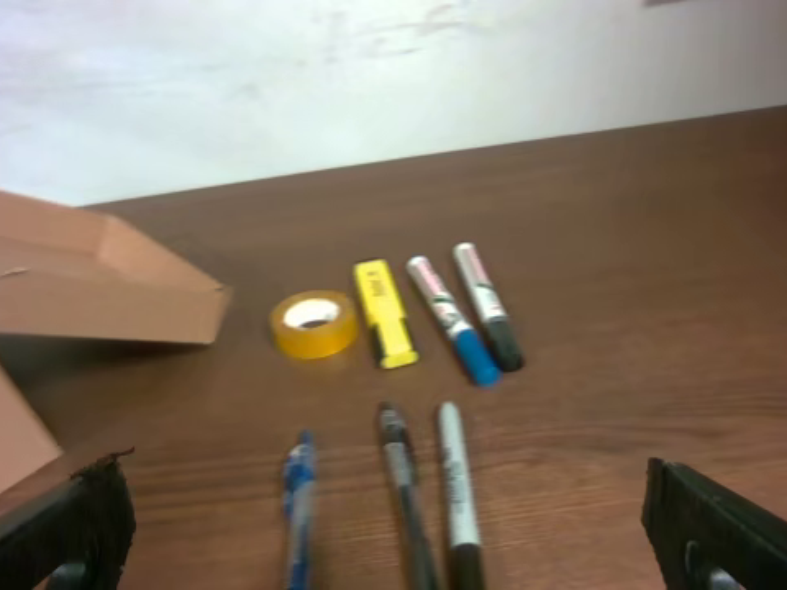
Would shifting the gripper slightly leftward, as seen by the camera, bring it nearer to the tape roll near (312,318)? Answer: yes
With 12 o'clock as straight ahead, which is closer to the direction of the box near (58,287) for a viewer at the camera looking where it looks: 9 o'clock or 3 o'clock? Answer: 9 o'clock
